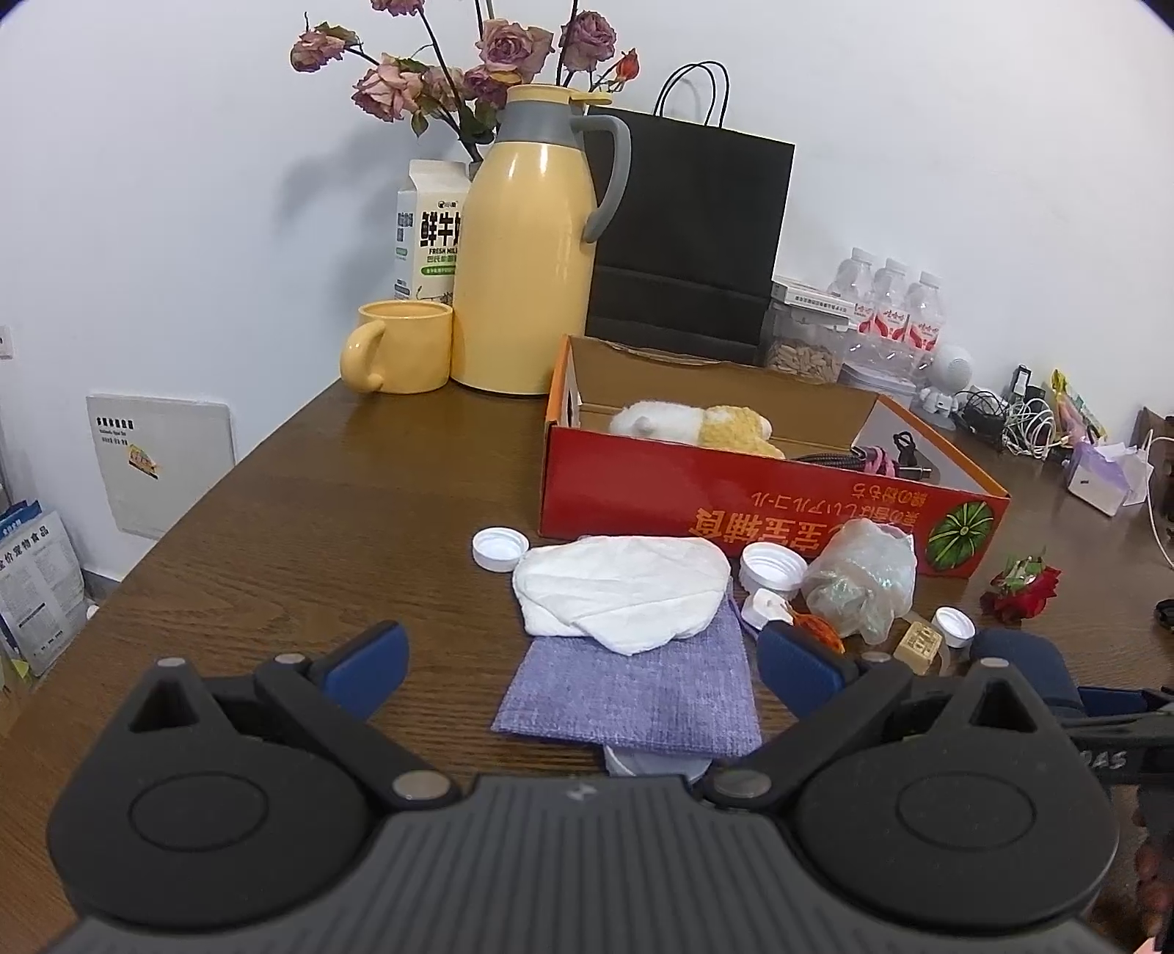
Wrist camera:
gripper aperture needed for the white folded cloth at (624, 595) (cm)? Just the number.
10.0
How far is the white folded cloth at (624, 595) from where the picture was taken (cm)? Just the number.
25.3
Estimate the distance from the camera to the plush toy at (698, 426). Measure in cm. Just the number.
38.1
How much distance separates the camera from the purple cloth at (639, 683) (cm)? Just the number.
21.1
